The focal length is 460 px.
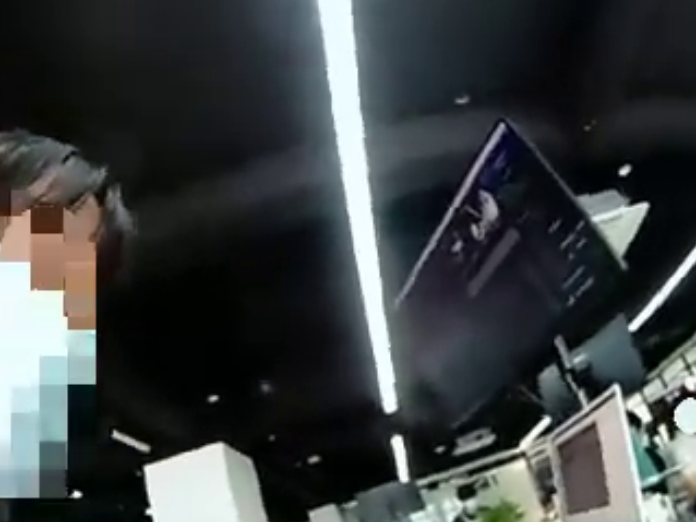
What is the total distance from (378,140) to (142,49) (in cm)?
155.3

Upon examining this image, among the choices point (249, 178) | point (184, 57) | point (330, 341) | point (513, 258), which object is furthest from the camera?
point (330, 341)

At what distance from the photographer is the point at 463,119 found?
283.8 centimetres

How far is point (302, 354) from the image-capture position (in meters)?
4.186

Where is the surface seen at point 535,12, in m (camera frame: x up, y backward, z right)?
(1.520, -2.269, 0.986)

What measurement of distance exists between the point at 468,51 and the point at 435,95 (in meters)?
0.346

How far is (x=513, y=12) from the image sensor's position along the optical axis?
2.277 metres

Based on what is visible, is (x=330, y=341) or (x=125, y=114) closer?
(x=125, y=114)

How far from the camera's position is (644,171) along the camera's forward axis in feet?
10.711

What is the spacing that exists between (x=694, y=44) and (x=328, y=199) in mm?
2829

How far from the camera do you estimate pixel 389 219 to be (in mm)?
3363

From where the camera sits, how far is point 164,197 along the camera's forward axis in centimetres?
277.3

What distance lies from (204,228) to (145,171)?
59.8cm

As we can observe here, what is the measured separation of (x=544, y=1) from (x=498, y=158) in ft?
6.886

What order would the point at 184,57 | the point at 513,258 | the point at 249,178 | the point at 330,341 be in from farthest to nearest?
1. the point at 330,341
2. the point at 249,178
3. the point at 184,57
4. the point at 513,258

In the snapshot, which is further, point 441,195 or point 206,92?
point 441,195

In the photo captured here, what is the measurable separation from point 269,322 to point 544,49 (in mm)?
2904

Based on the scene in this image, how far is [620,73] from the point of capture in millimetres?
2576

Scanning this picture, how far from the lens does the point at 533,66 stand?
8.396 ft

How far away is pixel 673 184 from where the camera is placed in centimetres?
339.0

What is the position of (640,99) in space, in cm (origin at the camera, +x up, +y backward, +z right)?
(129.6, -273.0, 201.6)

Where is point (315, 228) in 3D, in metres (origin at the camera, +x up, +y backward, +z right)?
(0.227, -3.163, -0.227)
